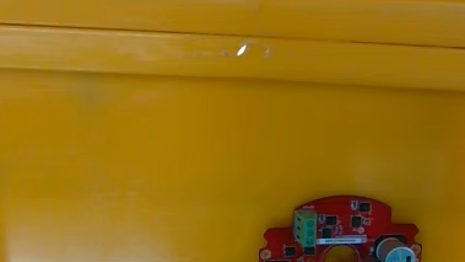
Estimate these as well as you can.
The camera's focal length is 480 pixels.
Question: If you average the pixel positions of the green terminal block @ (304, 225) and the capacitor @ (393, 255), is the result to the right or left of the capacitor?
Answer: Left

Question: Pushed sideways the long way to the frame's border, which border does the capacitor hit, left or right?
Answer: Left

